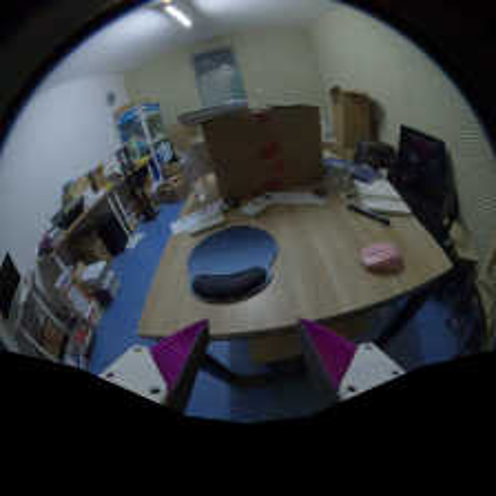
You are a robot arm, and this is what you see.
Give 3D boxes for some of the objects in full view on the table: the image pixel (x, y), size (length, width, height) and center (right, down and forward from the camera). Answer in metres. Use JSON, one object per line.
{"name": "pink computer mouse", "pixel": [386, 257], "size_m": [0.106, 0.051, 0.035], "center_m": [0.291, 0.023, 0.344]}
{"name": "blue mouse pad", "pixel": [231, 264], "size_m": [0.238, 0.220, 0.022], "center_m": [-0.039, 0.023, 0.457]}

